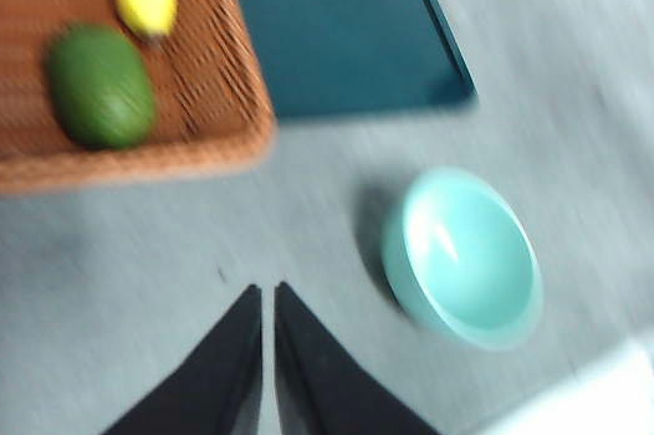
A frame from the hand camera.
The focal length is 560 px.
Find the true width of the avocado. [centimetres] Number only.
5.5

Quick one: depth of the dark tray (centimetres)? Number only.
51.2

Could you figure out which of the wicker basket and the avocado is farther away?
wicker basket

